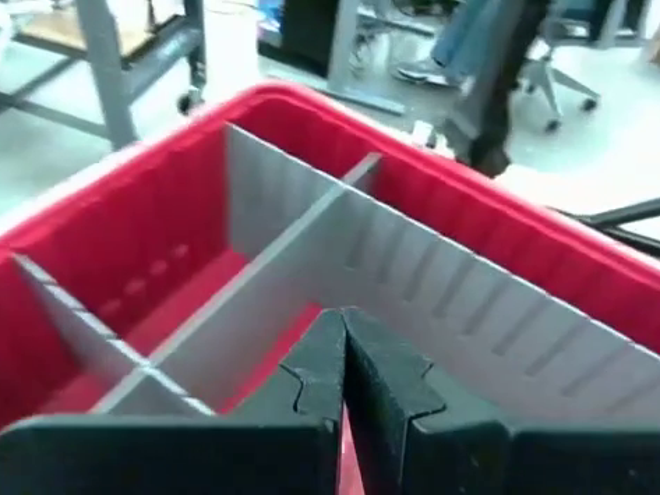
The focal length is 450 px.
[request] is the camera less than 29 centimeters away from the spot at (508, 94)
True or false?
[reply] False
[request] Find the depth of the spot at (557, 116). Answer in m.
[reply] 2.252 meters
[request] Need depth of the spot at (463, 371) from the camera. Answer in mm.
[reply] 382 millimeters
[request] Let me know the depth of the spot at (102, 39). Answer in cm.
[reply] 121.0 centimeters
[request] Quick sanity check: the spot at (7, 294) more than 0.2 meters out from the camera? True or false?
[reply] True
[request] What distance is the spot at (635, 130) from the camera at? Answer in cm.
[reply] 240.2 centimeters
